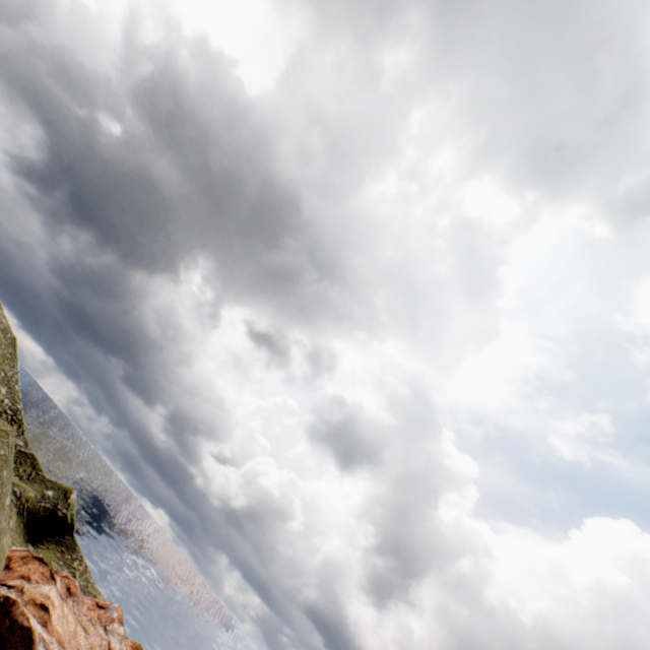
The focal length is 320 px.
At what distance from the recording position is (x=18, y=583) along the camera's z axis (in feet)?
68.6

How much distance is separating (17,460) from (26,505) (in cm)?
901

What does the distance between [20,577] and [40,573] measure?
1.60m

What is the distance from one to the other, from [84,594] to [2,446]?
20.3 m

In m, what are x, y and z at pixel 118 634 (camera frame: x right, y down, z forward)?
(-17.77, 26.58, 27.94)

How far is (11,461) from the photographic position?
77.6ft

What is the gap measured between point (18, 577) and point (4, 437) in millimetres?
9481

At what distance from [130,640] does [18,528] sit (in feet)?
50.1

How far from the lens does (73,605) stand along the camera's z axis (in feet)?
82.1

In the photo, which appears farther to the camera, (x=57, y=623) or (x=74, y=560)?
(x=74, y=560)

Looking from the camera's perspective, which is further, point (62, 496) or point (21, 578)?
point (62, 496)

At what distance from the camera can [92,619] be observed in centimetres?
2675

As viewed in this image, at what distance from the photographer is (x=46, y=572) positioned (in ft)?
79.2

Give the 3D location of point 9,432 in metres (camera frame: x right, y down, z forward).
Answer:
(-23.01, 7.82, 23.72)

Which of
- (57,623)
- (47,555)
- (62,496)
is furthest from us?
(62,496)

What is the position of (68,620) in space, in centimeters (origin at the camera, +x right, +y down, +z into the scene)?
(-1851, 2129, 2345)

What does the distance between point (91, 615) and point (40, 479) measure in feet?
65.7

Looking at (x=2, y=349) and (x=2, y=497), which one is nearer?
(x=2, y=497)

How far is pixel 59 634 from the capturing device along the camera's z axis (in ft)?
69.3

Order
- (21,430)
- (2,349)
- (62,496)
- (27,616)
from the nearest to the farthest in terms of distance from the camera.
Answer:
(27,616), (62,496), (21,430), (2,349)

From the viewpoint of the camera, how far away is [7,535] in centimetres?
2358

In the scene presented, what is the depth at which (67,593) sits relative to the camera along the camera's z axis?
2506 cm

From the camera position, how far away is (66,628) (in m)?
22.7
